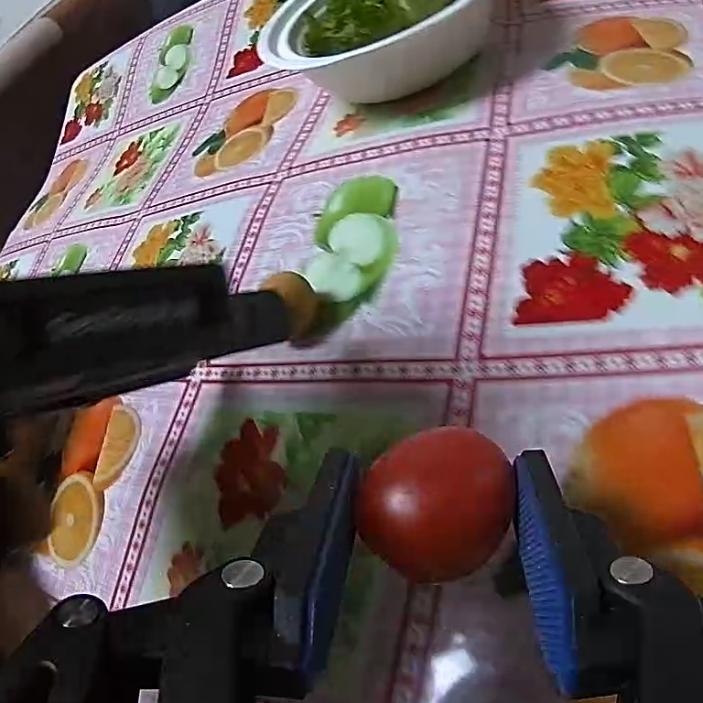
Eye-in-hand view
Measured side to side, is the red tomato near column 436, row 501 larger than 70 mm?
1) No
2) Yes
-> 1
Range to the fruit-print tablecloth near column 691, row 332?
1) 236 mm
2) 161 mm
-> 2
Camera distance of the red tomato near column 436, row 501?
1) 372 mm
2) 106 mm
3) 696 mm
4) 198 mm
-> 2
